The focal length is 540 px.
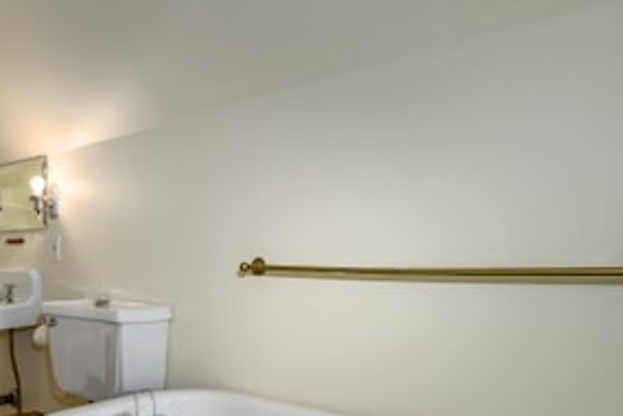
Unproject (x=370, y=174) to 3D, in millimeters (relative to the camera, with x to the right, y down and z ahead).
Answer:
(144, -85, 1636)

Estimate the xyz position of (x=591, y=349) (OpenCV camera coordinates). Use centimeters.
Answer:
(59, 32, 133)

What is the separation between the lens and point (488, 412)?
1420 mm

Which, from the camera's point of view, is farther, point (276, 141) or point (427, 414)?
point (276, 141)

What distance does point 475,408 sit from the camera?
1.43 meters

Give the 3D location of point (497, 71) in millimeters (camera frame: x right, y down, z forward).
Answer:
(416, -314, 1496)

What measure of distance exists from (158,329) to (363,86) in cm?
108

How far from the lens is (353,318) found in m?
1.62

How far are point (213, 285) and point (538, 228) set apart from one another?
3.30ft

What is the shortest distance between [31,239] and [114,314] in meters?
1.08

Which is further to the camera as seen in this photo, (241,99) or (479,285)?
(241,99)

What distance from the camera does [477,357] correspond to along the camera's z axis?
144 centimetres

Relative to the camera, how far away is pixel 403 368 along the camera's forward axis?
153 centimetres

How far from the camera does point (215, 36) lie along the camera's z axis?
1.72 meters

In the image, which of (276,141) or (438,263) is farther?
(276,141)

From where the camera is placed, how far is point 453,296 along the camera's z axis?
1.49 meters

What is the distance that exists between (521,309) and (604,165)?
36 centimetres

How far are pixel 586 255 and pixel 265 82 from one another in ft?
3.29

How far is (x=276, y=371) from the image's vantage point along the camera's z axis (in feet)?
5.69

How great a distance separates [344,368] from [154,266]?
34.0 inches

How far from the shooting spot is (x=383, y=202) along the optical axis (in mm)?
1612
